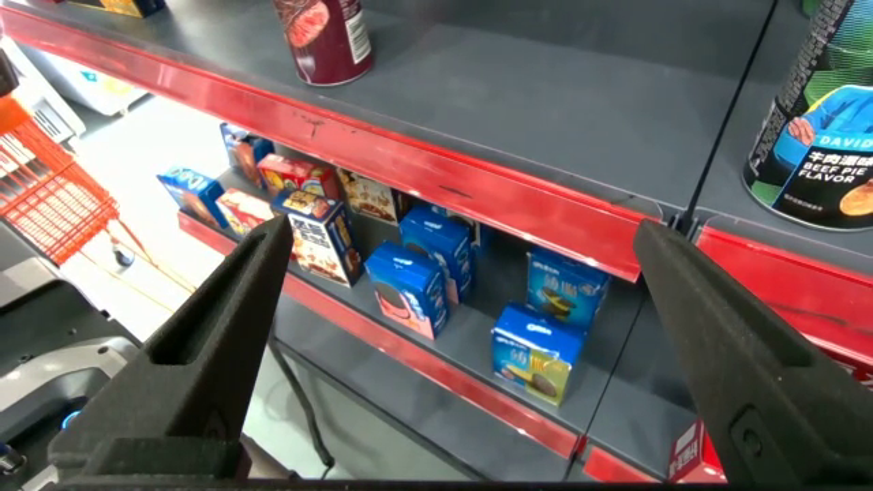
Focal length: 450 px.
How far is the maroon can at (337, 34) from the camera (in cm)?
34.9
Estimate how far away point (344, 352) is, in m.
1.117
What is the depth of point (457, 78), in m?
0.352
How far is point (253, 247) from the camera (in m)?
0.106
